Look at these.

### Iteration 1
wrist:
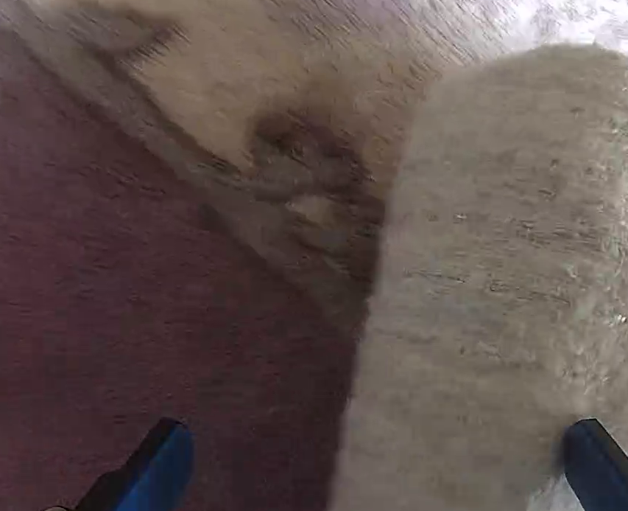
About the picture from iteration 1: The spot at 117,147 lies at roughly 5.7 inches from the camera.

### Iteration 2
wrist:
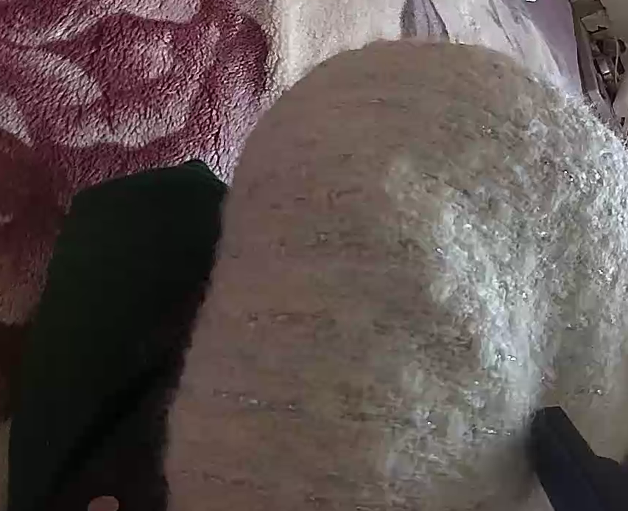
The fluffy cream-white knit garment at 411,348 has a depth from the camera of 3.0 inches.
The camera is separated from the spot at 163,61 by 8.0 inches.
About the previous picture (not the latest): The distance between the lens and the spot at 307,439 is 6.3 inches.
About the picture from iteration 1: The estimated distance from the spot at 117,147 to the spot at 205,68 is 1.7 inches.
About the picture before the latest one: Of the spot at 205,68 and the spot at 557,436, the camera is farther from the spot at 205,68.
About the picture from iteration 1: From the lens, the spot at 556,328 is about 3.7 inches away.
